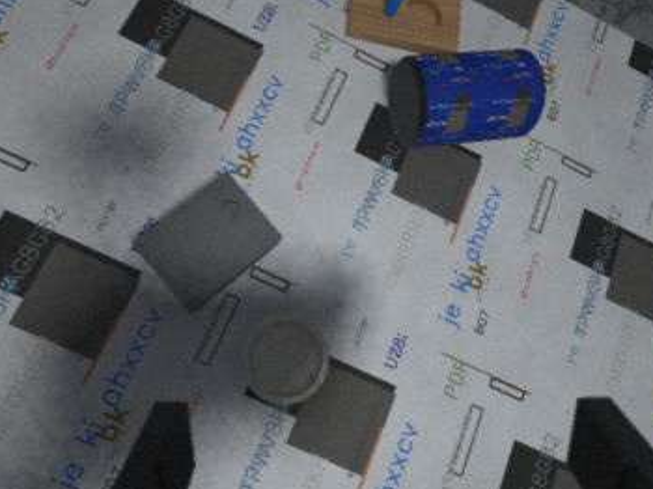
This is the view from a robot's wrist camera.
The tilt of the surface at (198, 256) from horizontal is 0°.
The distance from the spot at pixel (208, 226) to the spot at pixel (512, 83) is 25.8 cm.
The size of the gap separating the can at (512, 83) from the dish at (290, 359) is 16.3 cm.
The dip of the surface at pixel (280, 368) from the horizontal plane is 0°.
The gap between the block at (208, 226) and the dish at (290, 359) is 3.7 cm.
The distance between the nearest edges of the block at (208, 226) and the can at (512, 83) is 13.1 cm.
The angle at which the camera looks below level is 75°.
